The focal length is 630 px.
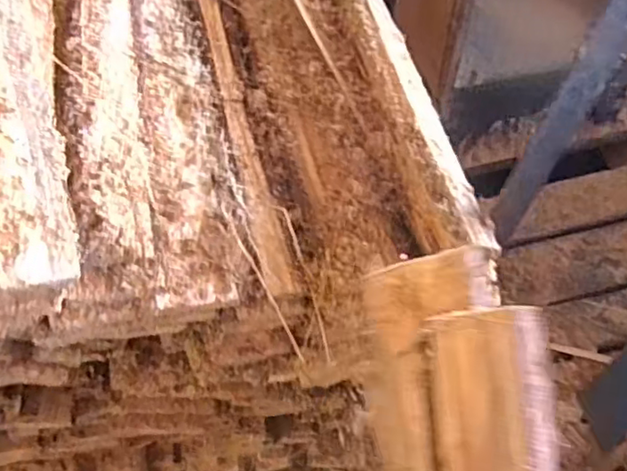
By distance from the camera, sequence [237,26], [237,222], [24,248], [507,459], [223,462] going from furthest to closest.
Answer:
[223,462]
[237,26]
[237,222]
[24,248]
[507,459]

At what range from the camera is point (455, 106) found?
1397mm

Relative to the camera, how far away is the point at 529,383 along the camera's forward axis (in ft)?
1.14

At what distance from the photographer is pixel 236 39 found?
28.53 inches

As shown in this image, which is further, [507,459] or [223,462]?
[223,462]

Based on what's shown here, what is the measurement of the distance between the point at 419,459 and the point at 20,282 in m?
0.30

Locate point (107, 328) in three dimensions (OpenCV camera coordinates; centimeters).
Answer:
(-17.1, 8.0, 51.8)

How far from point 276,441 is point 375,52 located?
2.134ft

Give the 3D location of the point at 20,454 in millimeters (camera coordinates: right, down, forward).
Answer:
(-381, 287, 801)

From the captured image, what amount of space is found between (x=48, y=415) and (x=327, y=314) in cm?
36.3

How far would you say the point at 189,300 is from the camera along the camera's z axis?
54.9cm

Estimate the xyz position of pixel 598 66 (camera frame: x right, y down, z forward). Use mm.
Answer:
(194, -113, 433)

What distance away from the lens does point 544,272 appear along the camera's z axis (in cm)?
140.8

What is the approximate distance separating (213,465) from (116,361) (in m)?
0.46

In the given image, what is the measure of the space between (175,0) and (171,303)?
0.38m

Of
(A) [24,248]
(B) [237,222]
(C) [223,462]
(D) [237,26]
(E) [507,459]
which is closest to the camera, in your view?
(E) [507,459]

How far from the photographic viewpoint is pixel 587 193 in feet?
5.00

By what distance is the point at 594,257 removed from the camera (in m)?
1.43

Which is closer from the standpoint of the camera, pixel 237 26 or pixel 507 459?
pixel 507 459

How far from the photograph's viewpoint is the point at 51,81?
570mm

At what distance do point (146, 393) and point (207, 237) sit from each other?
193mm

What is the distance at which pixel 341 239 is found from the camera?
583 millimetres

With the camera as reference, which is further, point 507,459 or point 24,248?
point 24,248
